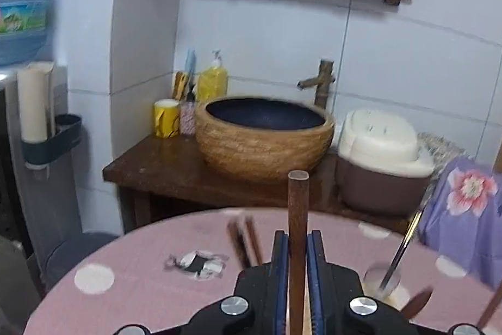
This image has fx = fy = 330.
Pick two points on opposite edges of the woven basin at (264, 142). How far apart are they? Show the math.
True size ~ 34.5 cm
Opposite edges: (194, 132), (329, 146)
Apparent size = sqrt((329 - 194)**2 + (146 - 132)**2) = 136 px
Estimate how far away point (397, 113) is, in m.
1.143
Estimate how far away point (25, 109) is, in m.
0.551
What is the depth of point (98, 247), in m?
0.862
